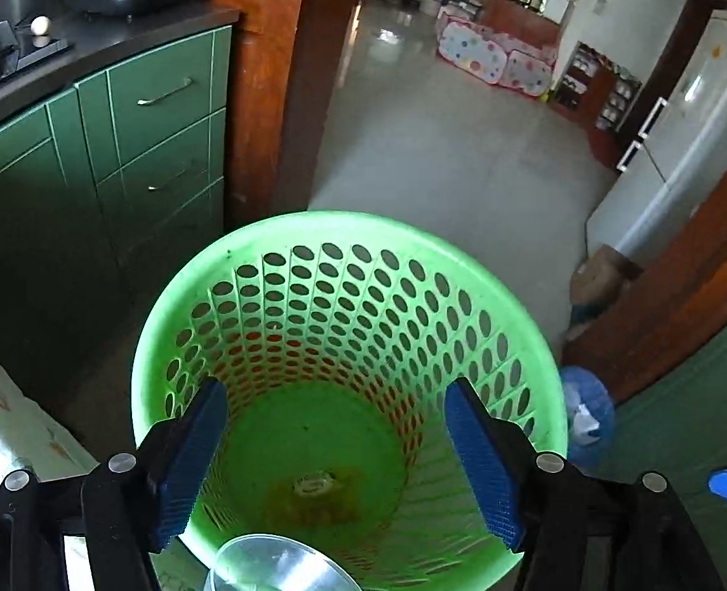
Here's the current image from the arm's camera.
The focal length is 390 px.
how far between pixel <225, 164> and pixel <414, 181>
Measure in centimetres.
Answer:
~97.9 centimetres
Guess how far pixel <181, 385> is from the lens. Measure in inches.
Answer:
~9.0 inches
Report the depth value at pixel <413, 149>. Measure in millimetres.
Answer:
~1919 millimetres
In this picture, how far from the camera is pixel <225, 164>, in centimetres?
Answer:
~100.4 centimetres
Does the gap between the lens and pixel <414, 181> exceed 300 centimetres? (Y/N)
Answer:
N
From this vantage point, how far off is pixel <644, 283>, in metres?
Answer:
~0.968 metres
